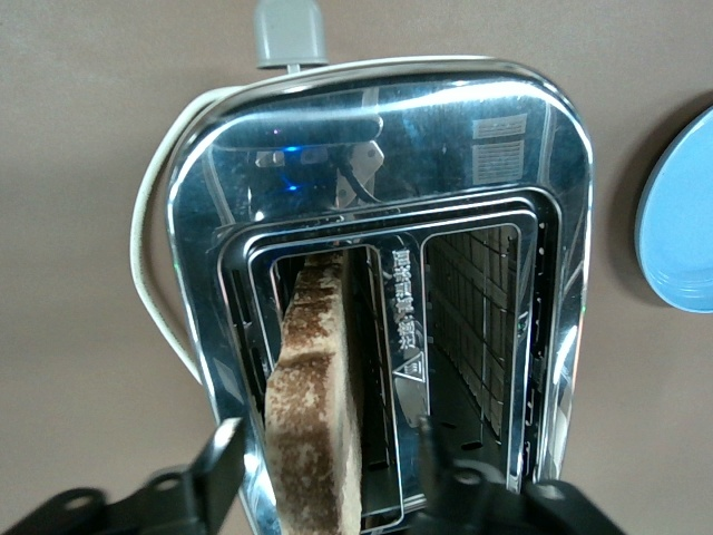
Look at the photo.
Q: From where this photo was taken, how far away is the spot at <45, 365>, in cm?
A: approximately 33.4 cm
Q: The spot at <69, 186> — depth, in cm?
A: approximately 29.1 cm
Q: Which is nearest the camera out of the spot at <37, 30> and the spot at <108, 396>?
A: the spot at <37, 30>
